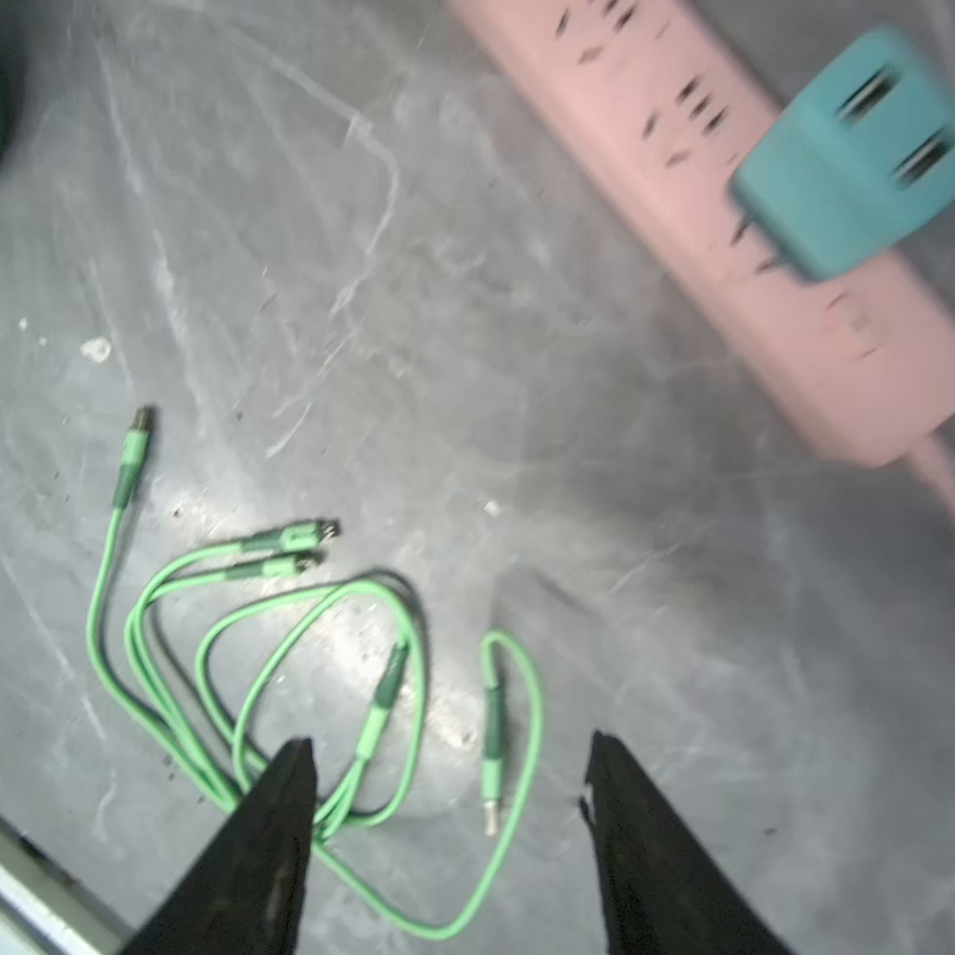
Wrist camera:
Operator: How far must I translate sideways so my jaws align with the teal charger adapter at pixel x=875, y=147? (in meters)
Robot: 0.098 m to the right or so.
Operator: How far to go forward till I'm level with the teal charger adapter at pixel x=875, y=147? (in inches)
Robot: Approx. 3.0 in.
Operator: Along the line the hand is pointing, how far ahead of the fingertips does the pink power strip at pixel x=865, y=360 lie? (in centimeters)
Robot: It's 9.7 cm.
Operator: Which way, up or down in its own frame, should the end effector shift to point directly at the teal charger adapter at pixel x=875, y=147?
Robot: It's up in the gripper's frame.
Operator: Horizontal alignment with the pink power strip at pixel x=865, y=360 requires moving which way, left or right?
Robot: Confirmed: right.
